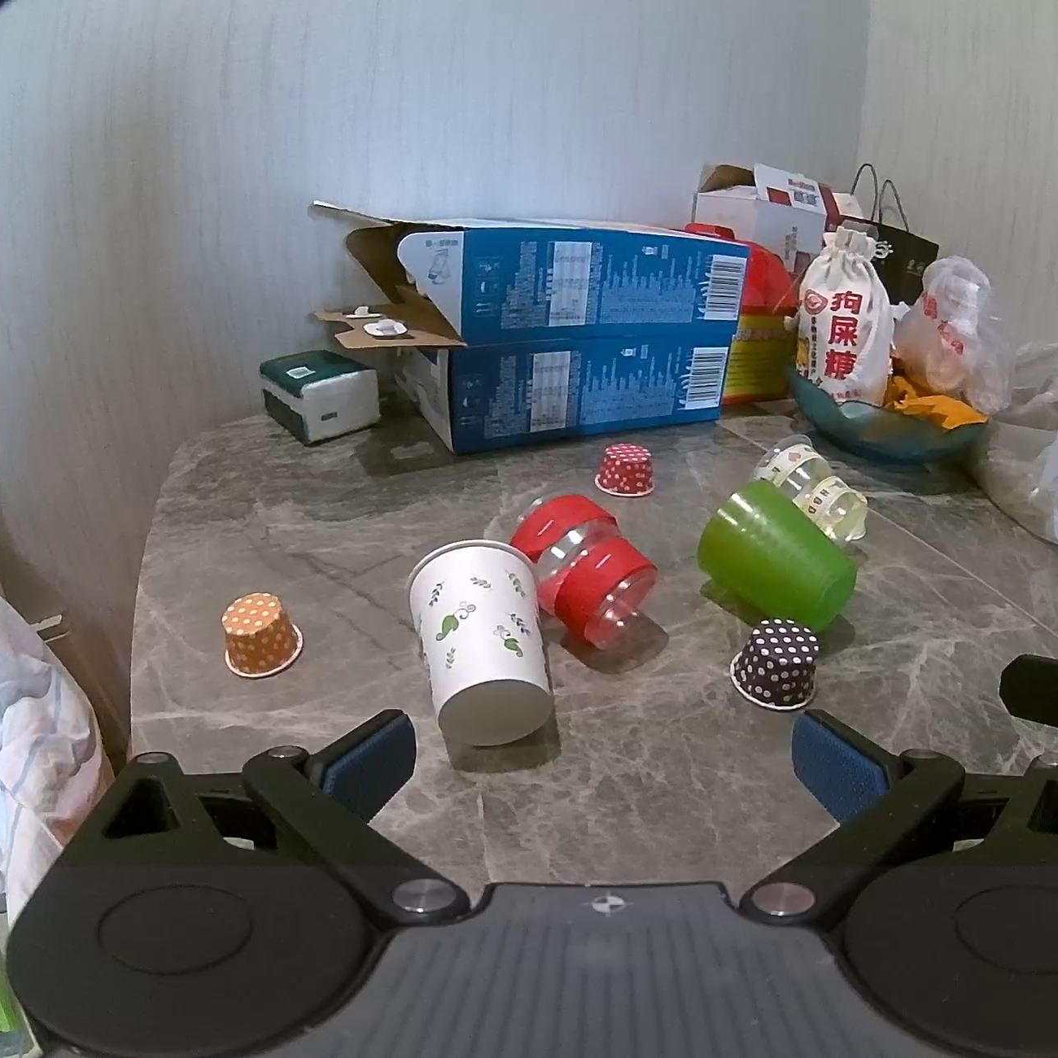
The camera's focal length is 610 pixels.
(1) Which object has less sideways clearance from the picture's right border, the green cup located at column 758, row 548 or the white leaf-print paper cup located at column 473, row 604?
Solution: the green cup
(2) Two claims: the green cup located at column 758, row 548 is to the left of the white leaf-print paper cup located at column 473, row 604, or the green cup located at column 758, row 548 is to the right of the white leaf-print paper cup located at column 473, row 604, from the camera's view. Which direction appears in the true claim: left or right?
Solution: right
